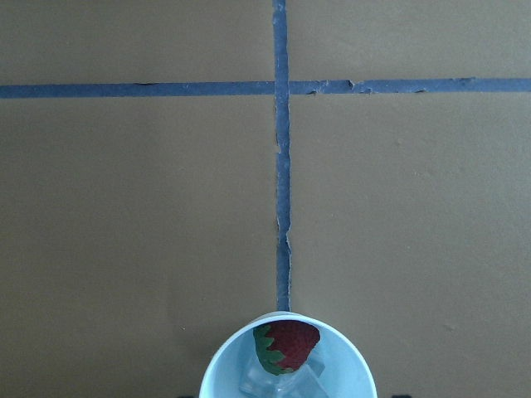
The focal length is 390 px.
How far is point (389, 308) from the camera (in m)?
0.25
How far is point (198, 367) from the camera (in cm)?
24.7
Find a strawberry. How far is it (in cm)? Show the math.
Location: (284, 343)
Endpoints: (257, 352), (318, 339)
Size in pixels = sqrt((318 - 257)**2 + (352 - 339)**2) = 62 px
True size ~ 3.8 cm
Distance = focal length * true size / size in pixels = 390 * 3.8 / 62 = 23.9 cm
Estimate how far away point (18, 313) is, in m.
0.25
